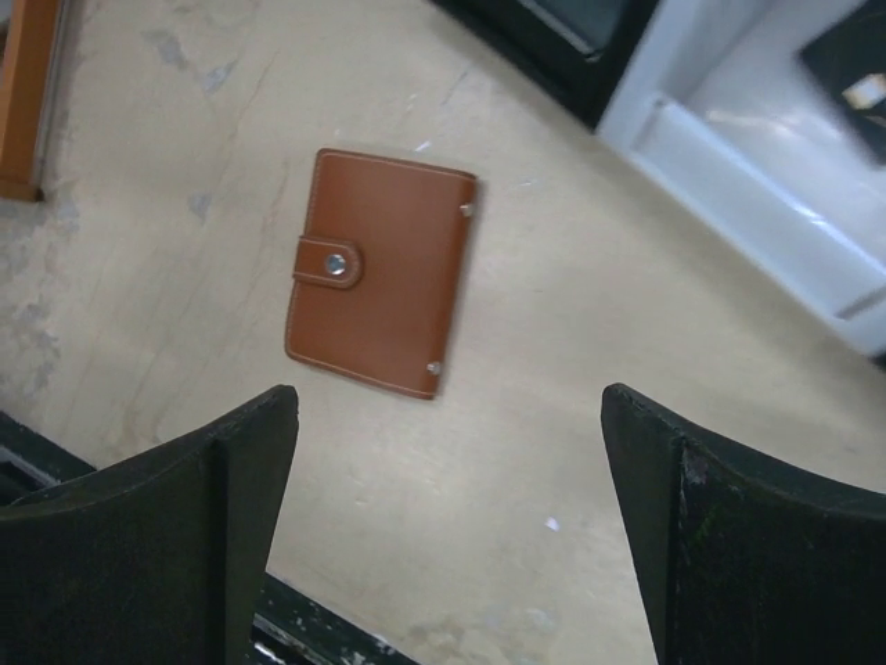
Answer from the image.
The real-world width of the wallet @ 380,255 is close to 0.079 metres.
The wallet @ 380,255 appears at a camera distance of 0.251 metres.
